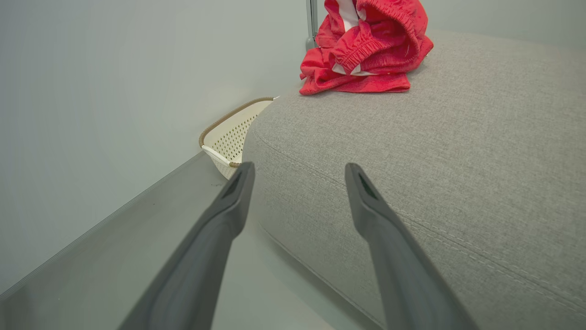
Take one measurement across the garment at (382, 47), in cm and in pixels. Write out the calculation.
Actual span ≈ 16.2 cm
Opposite edges: (318, 47), (432, 47)
Span in pixels = 432 - 318 = 114 px
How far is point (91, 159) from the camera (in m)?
0.490
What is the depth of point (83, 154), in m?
0.474
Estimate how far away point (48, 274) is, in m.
0.464
